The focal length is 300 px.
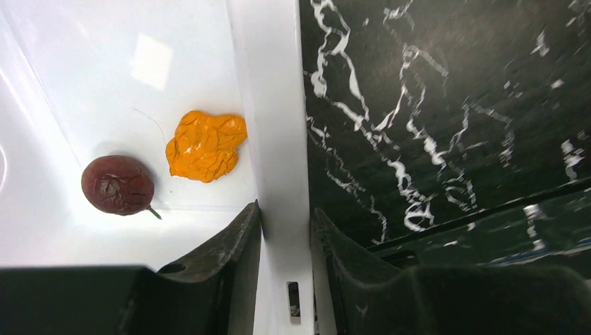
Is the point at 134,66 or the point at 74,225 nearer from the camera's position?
the point at 134,66

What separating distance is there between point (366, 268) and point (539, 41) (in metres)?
0.24

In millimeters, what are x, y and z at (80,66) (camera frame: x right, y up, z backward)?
(-184, 91, -262)

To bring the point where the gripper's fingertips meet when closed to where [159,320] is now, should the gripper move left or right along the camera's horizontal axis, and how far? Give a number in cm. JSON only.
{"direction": "left", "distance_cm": 1.6}

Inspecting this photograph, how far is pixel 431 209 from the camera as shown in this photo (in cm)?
29.5

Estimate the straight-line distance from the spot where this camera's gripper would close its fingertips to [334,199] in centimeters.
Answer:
16.3

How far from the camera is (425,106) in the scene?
0.24 m

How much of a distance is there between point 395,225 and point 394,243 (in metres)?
0.03

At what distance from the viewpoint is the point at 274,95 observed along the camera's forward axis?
106mm

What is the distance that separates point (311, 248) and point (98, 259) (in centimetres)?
33.2

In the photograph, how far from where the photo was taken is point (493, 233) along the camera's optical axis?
0.987 feet

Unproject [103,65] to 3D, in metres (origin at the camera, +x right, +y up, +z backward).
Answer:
(-0.162, 0.090, -0.258)

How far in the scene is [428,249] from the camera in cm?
32.4

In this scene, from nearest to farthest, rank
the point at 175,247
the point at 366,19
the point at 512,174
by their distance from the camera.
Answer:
the point at 366,19
the point at 512,174
the point at 175,247

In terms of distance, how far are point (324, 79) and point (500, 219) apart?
0.723ft

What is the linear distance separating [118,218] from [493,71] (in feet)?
1.33

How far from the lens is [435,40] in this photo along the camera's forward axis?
0.718ft

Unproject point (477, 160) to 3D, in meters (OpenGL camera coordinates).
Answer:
(0.165, 0.008, -0.263)

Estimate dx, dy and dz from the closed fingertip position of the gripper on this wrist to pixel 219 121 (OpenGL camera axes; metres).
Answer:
(-0.058, 0.061, -0.110)

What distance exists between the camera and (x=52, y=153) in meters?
0.32

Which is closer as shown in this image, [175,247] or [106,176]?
[106,176]

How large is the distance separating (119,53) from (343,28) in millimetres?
186

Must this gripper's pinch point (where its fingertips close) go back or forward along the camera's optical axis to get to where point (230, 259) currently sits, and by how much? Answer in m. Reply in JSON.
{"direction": "back", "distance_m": 0.071}

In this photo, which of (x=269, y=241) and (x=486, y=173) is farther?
(x=486, y=173)

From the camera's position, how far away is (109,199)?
0.28m

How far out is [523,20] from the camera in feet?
0.67

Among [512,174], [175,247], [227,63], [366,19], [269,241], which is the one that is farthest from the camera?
[175,247]
